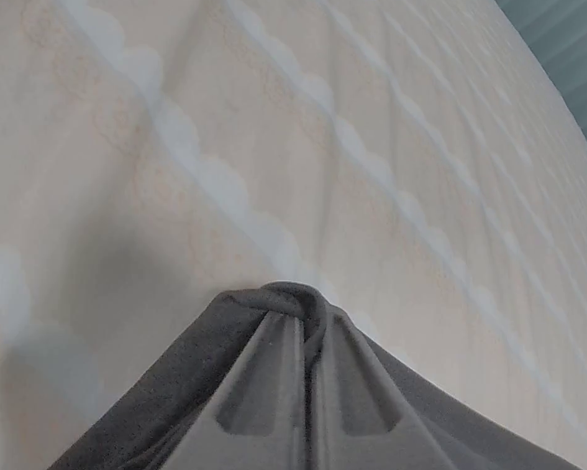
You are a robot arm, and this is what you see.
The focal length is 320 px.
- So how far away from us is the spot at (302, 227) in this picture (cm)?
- around 13.5 centimetres
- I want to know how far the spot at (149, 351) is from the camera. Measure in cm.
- around 9.5 centimetres
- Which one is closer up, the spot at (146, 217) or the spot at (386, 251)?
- the spot at (146, 217)
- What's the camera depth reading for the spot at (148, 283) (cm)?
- around 9.9 centimetres
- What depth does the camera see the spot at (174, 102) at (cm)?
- around 11.4 centimetres
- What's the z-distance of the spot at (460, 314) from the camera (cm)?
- around 18.0 centimetres
